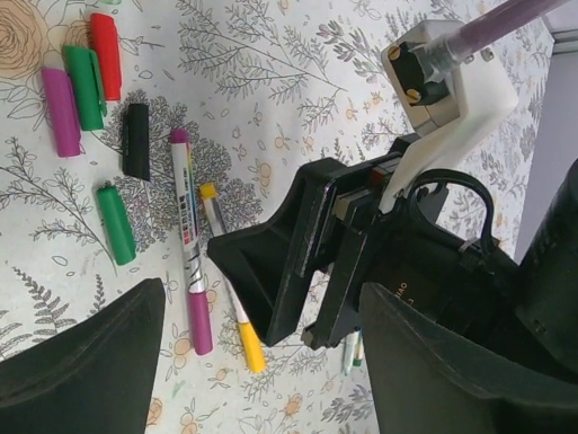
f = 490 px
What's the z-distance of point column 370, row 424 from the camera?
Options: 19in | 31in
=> 19in
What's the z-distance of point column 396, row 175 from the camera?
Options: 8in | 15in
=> 8in
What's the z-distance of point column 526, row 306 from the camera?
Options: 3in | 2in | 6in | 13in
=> 6in
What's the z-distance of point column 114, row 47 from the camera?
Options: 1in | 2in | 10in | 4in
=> 10in
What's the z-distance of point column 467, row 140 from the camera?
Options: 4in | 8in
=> 8in
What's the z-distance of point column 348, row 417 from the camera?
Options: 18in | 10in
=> 18in
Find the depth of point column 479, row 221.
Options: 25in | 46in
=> 25in
